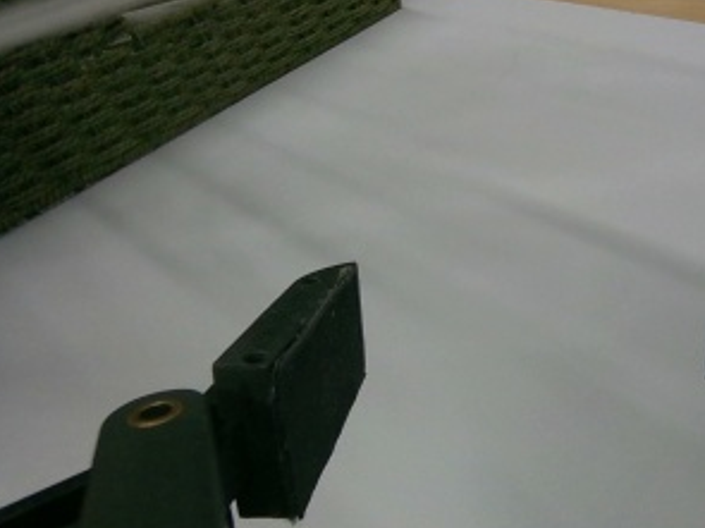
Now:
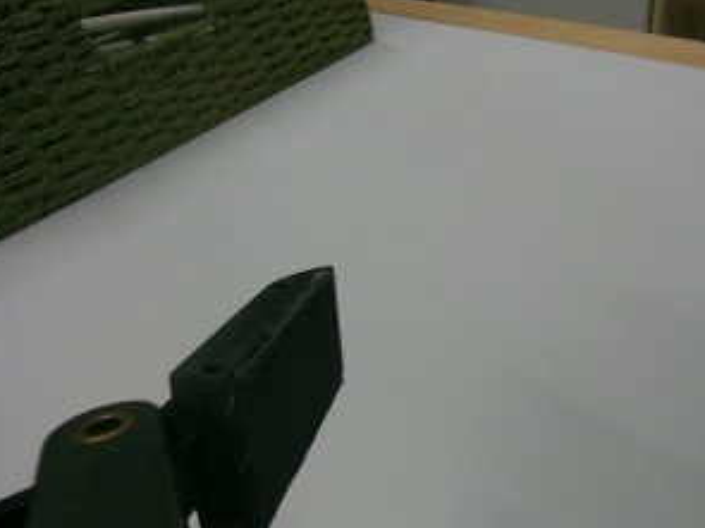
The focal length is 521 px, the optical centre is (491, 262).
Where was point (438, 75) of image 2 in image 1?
[469, 42]
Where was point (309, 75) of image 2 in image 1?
[336, 44]
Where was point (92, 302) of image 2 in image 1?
[128, 277]
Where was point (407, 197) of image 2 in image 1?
[441, 169]
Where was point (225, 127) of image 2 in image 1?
[253, 99]
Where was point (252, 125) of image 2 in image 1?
[280, 96]
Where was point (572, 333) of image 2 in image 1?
[618, 312]
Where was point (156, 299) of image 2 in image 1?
[191, 275]
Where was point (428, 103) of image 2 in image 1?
[460, 72]
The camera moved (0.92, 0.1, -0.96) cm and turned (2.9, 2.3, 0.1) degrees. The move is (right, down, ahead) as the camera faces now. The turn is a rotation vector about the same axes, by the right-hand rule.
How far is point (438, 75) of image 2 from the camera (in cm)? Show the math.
Match in image 1: (469, 42)
Lens distortion: small
Without the rotation = (469, 42) rotated by (-2.9, -2.3, -0.1) degrees = (448, 72)
Disparity in x = 448 - 438 = 10 px
Pixels from centre = 448 - 491 = -43 px
Depth = (focal length · move right - pixels from centre · move ahead) / disparity = (521 · 0.92 - (-43) · (-0.96)) / 10 = (479.32 - 41.28) / 10 = 438.04 / 10 = 43.8 cm
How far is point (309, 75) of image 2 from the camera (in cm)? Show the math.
Match in image 1: (336, 44)
Lens distortion: small
Without the rotation = (336, 44) rotated by (-2.9, -2.3, -0.1) degrees = (316, 72)
Disparity in x = 316 - 309 = 7 px, too small to triangulate
Estimated depth ≈ 46.8 cm
